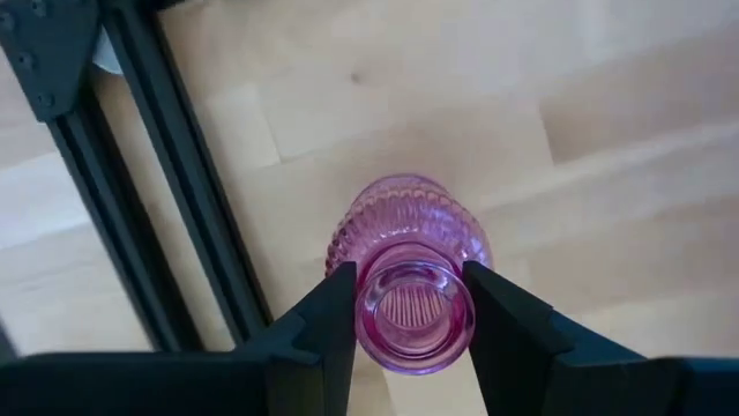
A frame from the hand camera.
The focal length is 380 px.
### Checking: how far is the ribbed pink vase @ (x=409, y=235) from my camera right now, in cm? Round it.
Approximately 11 centimetres

